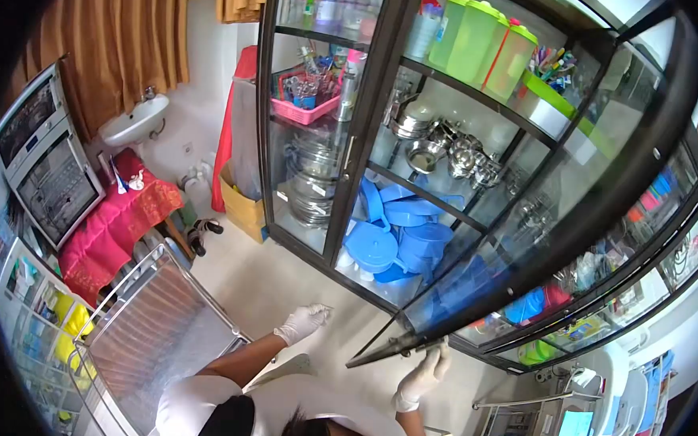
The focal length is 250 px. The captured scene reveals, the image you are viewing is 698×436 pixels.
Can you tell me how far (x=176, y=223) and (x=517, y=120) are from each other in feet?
6.164

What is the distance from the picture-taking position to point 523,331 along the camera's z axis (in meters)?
0.934

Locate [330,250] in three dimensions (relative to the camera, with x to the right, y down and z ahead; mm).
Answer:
(-100, 173, 1293)

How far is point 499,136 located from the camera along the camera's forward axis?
97.0 cm

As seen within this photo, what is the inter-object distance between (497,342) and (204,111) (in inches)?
93.90

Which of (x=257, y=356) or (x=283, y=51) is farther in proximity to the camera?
(x=283, y=51)

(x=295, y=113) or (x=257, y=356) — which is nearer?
(x=257, y=356)

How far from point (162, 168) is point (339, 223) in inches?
51.53

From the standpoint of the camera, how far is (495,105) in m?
0.476

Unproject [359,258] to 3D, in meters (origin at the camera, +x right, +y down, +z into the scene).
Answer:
(0.057, 0.213, 1.295)

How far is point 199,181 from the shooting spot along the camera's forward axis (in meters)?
1.561

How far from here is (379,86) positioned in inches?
22.75

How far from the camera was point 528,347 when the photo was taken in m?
1.034

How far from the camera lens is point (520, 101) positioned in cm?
56.5

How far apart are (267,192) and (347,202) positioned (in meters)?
0.531

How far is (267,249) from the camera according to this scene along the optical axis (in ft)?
5.429

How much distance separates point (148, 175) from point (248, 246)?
0.902 metres

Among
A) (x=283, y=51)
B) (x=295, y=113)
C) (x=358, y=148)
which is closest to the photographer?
(x=358, y=148)

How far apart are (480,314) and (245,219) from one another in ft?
4.952

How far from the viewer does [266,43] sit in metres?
0.639

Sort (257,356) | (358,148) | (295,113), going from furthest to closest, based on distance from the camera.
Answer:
(295,113) → (358,148) → (257,356)

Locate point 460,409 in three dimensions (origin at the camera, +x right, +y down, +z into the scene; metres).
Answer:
(0.698, 1.242, 1.091)
